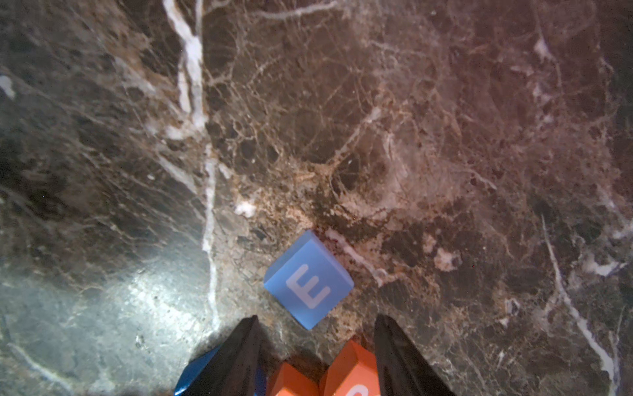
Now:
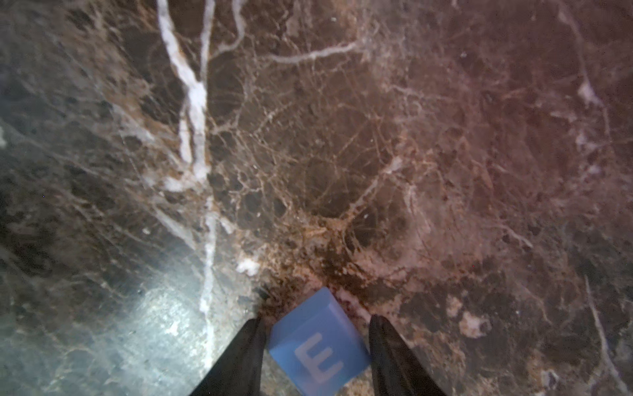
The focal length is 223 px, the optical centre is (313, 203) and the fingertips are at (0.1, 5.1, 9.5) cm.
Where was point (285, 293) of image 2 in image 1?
[279, 233]
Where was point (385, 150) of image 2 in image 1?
[366, 101]
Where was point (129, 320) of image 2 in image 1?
[138, 260]
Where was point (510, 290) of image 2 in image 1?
[477, 228]
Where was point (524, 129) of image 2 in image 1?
[488, 82]
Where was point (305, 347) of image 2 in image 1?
[295, 277]
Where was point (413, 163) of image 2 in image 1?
[391, 113]
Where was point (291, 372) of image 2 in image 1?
[285, 301]
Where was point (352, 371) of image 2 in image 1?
[339, 295]
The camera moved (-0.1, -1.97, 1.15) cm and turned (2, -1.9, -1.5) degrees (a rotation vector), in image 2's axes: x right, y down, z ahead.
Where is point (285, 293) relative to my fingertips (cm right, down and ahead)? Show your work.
In image 1: (279, 233)
Lens distortion: small
Without the rotation = (279, 233) rotated by (-2, 1.9, 1.5) degrees = (285, 240)
Shift in y = 240 - 293 = -53 px
Pixels from centre = 240 - 203 = 37 px
Depth = (focal length * move down - pixels from centre * move ahead) / shift = (223 * (-1.97) - 37 * 1.15) / (-53) = (-439.31 - 42.55) / (-53) = -481.86 / (-53) = 9.1 cm
Right of the camera: about -1.1 cm
Down from the camera: about 3.4 cm
Offset = (right, down, depth) - fingertips = (-1.1, 3.4, 9.1) - (0.1, 5.1, 9.5) = (-1.2, -1.7, -0.4) cm
Between the fingers? maybe
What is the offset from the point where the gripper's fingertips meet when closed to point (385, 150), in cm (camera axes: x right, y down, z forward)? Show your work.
In image 1: (366, 101)
Lens distortion: small, but non-square pixels can throw off triangulation
Estimated depth: about 9.4 cm
Right of the camera = (x - centre x) * depth / focal length = (385 - 313) * 9.4 / 223 = 3.0 cm
Down from the camera = (y - centre y) * depth / focal length = (150 - 203) * 9.4 / 223 = -2.2 cm
Offset = (right, down, depth) - fingertips = (3.0, -2.2, 9.4) - (0.1, 5.1, 9.5) = (2.9, -7.3, -0.1) cm
Between the fingers? no
